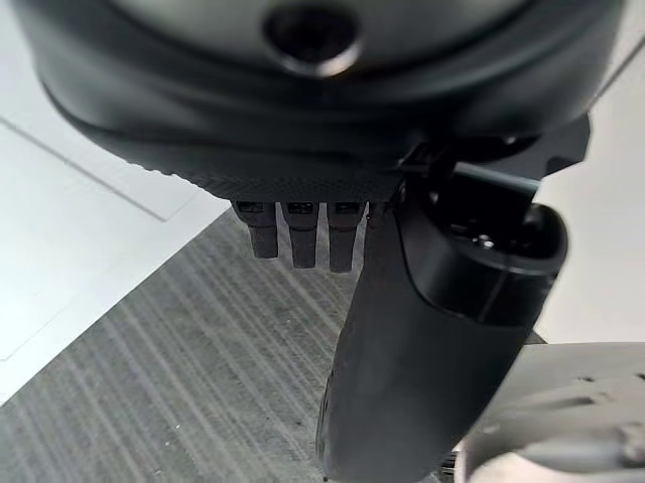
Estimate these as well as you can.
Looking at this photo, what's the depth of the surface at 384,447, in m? 0.088 meters
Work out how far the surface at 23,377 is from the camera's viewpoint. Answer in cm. 55.6 centimeters
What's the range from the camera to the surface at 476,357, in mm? 61 millimeters
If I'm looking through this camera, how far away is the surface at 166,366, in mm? 548 millimeters
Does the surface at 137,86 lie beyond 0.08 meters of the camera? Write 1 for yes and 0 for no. 0
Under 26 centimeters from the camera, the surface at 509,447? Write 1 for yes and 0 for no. 1
